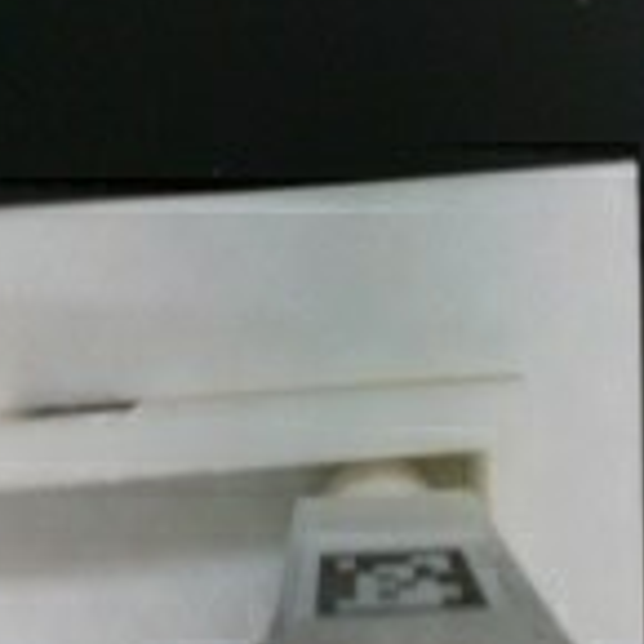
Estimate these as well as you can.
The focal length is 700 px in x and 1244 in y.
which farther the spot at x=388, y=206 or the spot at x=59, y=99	The spot at x=59, y=99.
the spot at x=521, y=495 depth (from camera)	12.3 centimetres.
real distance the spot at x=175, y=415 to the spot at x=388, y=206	4.4 centimetres.
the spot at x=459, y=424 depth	12.4 centimetres.
